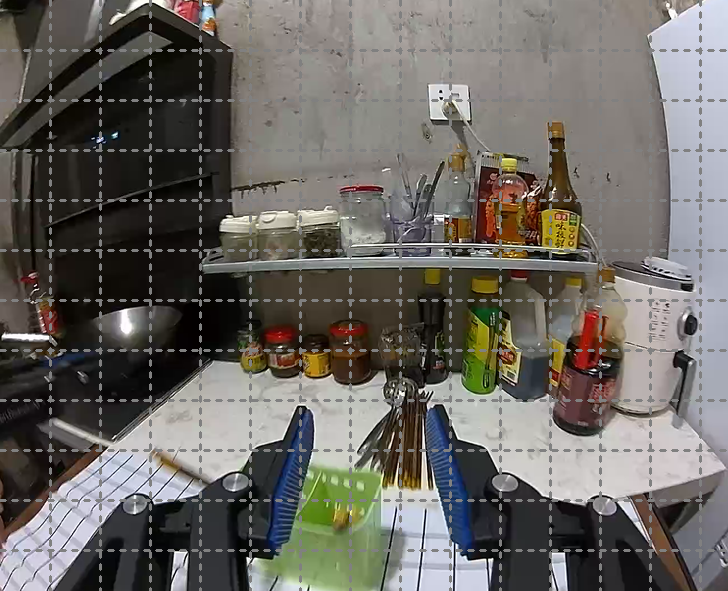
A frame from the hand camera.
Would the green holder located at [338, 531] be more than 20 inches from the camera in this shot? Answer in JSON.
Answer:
{"result": false}
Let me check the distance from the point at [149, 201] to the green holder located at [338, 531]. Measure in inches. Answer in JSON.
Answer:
{"result_in": 35.7}
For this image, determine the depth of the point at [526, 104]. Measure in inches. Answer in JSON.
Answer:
{"result_in": 24.4}
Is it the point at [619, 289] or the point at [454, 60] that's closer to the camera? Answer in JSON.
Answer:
{"result": "point at [619, 289]"}
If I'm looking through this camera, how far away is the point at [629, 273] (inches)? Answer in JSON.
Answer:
{"result_in": 20.1}
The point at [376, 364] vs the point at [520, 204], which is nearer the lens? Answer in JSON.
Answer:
{"result": "point at [520, 204]"}
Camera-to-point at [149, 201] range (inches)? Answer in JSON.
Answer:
{"result_in": 30.8}
